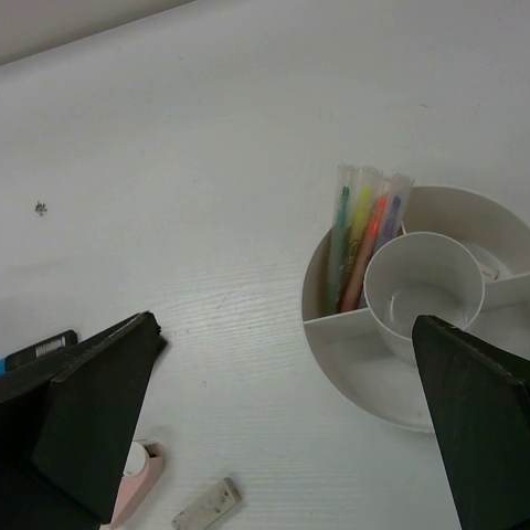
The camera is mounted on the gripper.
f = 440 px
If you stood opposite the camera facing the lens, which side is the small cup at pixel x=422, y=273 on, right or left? left
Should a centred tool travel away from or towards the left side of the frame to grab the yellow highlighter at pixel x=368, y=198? away from
